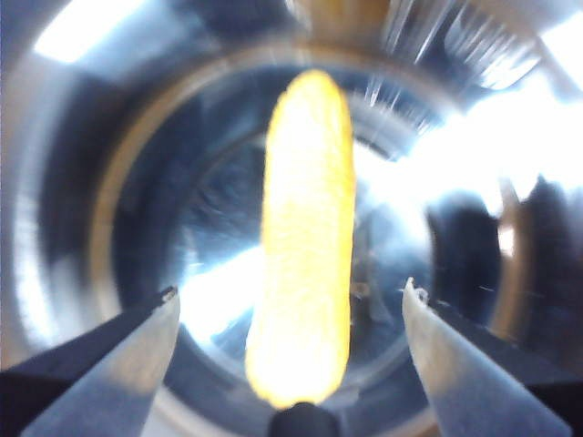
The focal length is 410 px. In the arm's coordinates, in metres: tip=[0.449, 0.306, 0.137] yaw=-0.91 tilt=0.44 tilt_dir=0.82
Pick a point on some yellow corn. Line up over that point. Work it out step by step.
Yellow corn: at (305, 237)
Where the gripper would land: (303, 286)
Gap right in the image ~ 0.000 m
Gap up in the image ~ 0.020 m
Image right, in the arm's axes = (cos(yaw), sin(yaw)) = (cos(-0.91), sin(-0.91)) = (0.614, -0.790)
Image up, in the arm's axes = (-sin(yaw), cos(yaw)) = (0.790, 0.614)
Move = gap right * image right + gap up * image up = 0.000 * (0.614, -0.790) + 0.020 * (0.790, 0.614) = (0.016, 0.012) m
New position = tip + move = (0.449, 0.306) + (0.016, 0.012) = (0.465, 0.318) m
Distance to move = sqrt(0.016**2 + 0.012**2) = 0.02000 m
Lined up already (within 0.02 m)? 0.02000 >= 0.02, so no
